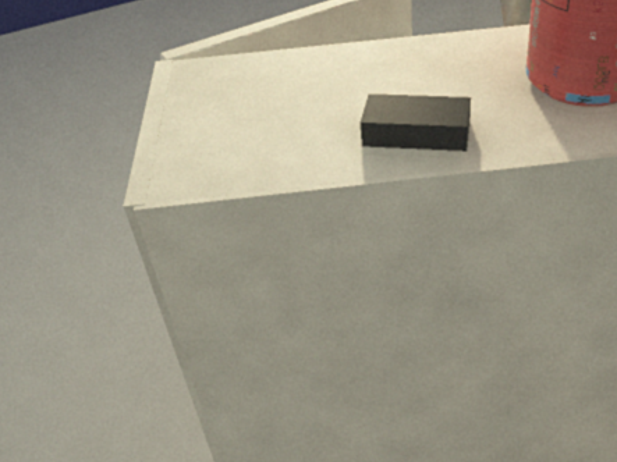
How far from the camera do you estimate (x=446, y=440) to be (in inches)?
22.64

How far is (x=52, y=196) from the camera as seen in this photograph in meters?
2.67

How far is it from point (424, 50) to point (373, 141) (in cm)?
11.9

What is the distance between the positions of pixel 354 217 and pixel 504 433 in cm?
25.9

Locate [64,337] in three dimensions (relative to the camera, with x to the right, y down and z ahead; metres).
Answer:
(-0.681, 0.299, 2.162)

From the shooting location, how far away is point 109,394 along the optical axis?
199.0cm

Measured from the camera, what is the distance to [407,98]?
436mm

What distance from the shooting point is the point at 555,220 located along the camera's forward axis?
0.43 metres

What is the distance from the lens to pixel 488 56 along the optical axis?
497mm

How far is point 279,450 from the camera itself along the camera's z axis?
1.869 feet

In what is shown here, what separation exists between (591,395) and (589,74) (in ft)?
0.84

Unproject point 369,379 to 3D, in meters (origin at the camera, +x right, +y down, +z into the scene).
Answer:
(0.043, 0.104, 0.519)

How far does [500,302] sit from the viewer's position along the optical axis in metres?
0.47

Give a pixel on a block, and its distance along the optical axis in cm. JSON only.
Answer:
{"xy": [415, 121], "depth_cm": 41.6}
